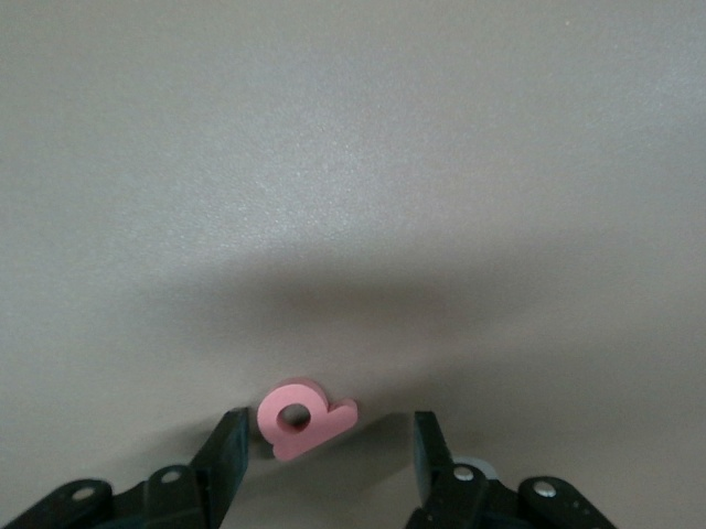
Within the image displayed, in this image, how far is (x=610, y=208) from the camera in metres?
0.161

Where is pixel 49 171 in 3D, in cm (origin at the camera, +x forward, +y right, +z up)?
(14.7, -10.7, 3.4)

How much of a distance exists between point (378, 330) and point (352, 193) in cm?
5.1

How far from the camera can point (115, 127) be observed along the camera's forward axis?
14.8cm

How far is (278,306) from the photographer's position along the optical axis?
0.155 meters

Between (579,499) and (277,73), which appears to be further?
(277,73)

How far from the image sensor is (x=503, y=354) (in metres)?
0.161

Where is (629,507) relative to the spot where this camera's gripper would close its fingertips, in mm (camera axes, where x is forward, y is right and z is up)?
(3, 118, -32)

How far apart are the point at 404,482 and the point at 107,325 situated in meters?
0.123

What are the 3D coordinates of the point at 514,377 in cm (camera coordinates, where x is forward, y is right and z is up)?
(16.2, 6.0, -4.1)

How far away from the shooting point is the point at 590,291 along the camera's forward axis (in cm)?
16.2

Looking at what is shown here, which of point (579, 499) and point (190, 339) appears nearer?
point (579, 499)

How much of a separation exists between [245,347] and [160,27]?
11.6cm

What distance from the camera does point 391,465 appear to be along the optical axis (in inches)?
6.31

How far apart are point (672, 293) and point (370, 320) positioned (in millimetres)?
118

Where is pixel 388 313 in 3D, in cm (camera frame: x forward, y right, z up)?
(15.7, 1.2, -1.6)

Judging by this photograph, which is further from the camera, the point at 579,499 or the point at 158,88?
the point at 158,88

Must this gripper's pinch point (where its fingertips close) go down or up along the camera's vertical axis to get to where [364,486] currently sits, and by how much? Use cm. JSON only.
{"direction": "down", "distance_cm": 2.0}

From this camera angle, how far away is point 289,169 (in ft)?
0.500

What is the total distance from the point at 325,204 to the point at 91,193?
0.270ft

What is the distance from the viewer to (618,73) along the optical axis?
0.158 m

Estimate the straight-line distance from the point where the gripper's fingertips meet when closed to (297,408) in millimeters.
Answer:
18

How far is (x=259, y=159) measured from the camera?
151 mm

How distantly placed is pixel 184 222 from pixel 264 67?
6.1 cm

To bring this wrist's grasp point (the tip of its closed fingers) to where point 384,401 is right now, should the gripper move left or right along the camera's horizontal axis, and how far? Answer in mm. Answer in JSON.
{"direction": "right", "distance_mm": 21}
